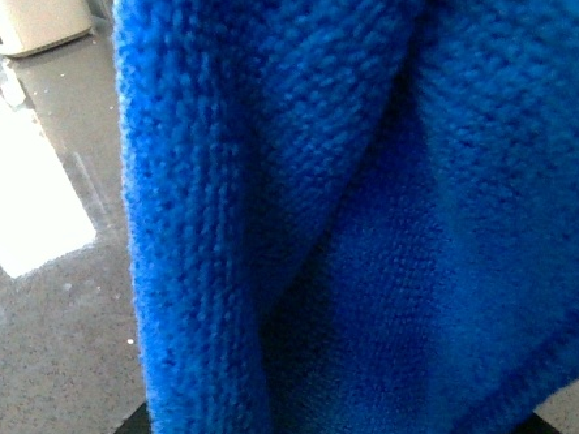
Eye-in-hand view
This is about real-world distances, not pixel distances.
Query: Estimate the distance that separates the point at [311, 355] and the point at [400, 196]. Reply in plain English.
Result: I get 3.3 centimetres.
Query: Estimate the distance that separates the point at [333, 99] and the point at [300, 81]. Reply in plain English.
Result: I get 0.4 centimetres.
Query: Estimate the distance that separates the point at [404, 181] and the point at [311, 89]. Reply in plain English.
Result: I get 2.0 centimetres.
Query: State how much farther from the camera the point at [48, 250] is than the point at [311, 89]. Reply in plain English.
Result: 60.1 centimetres.
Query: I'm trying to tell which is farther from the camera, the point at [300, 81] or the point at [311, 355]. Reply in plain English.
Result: The point at [311, 355], it's more distant.
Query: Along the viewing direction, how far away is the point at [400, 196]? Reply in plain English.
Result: About 7.5 centimetres from the camera.
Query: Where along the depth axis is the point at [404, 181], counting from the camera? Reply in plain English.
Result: It's about 7.3 centimetres away.
